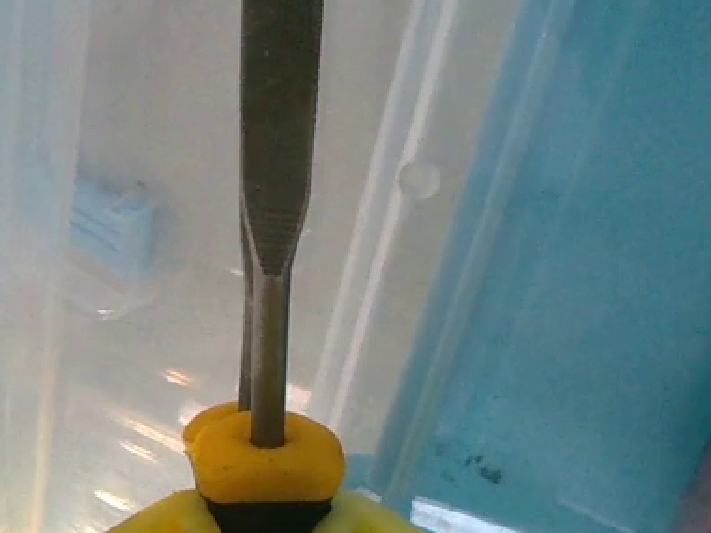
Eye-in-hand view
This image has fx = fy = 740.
| distance camera to the light-blue case seen at [635, 184] | 151 mm |
| farther target (the spot at [124, 513], the spot at [107, 176]) | the spot at [124, 513] |
| the spot at [442, 451] distance from lens | 183 mm |
